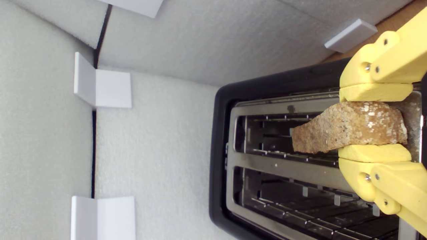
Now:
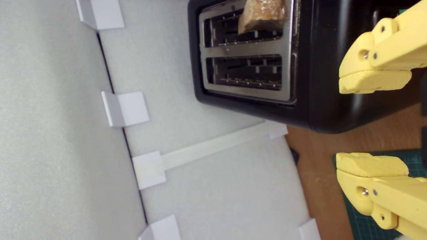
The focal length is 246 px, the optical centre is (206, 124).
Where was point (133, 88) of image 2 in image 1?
[123, 190]
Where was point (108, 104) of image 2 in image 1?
[78, 217]
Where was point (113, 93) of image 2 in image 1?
[92, 196]
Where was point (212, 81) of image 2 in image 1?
[240, 201]
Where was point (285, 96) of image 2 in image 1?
out of view
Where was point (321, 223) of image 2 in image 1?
out of view
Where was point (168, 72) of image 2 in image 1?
[176, 171]
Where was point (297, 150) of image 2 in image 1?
out of view
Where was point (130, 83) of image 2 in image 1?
[121, 183]
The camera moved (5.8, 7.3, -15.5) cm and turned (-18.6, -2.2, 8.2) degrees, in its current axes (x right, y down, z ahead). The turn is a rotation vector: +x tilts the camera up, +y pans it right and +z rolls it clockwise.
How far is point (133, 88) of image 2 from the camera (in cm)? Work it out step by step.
Match in image 1: (123, 190)
Lens distortion: small
Corrected for the turn = (123, 190) rotated by (18.6, 2.2, -8.2) degrees = (141, 118)
Disparity in y = 118 - 88 = 30 px
Pixels from centre = 118 - 124 = -6 px
Depth = (focal length * move down - pixels from centre * move ahead) / disparity = (246 * 7.3 - (-6) * (-15.5)) / 30 = (1795.8 - 93) / 30 = 1702.8 / 30 = 56.8 cm
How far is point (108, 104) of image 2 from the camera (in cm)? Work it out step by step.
Match in image 1: (78, 217)
Lens distortion: small
Corrected for the turn = (78, 217) rotated by (18.6, 2.2, -8.2) degrees = (106, 147)
Disparity in y = 147 - 104 = 43 px
Pixels from centre = 147 - 124 = 23 px
Depth = (focal length * move down - pixels from centre * move ahead) / disparity = (246 * 7.3 - 23 * (-15.5)) / 43 = (1795.8 - (-356.5)) / 43 = 2152.3 / 43 = 50.1 cm
